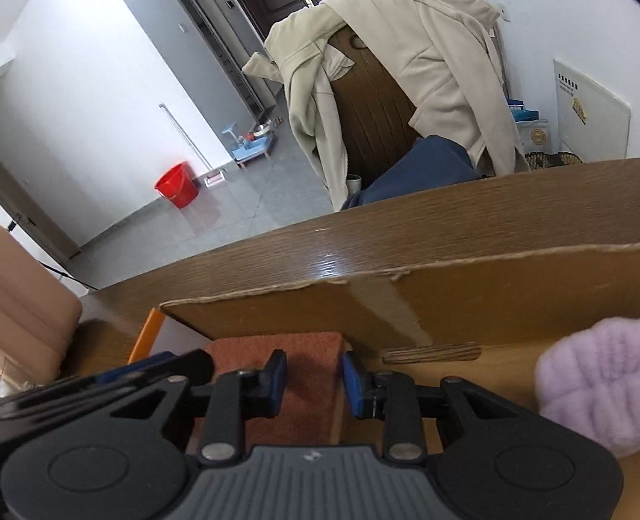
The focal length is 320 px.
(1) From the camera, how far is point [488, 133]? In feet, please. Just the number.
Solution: 1.9
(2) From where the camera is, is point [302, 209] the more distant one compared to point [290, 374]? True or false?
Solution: True.
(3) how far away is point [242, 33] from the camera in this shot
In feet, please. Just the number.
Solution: 10.0
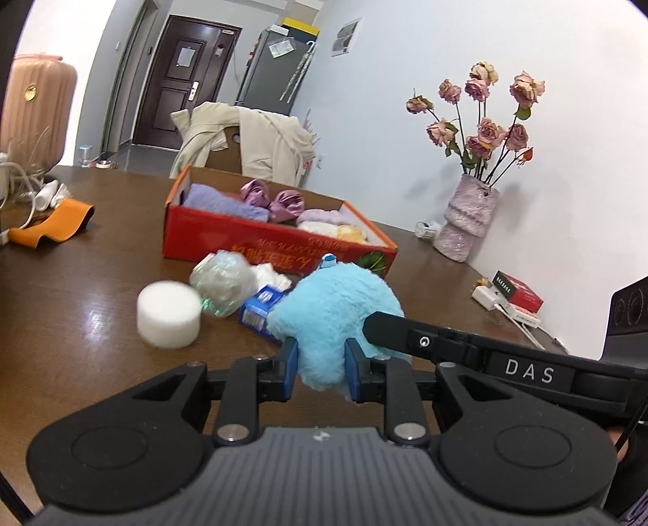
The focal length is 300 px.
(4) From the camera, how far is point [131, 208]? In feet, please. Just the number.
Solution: 1.4
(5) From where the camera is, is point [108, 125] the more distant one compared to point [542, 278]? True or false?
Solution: True.
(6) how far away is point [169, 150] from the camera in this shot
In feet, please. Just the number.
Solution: 12.4
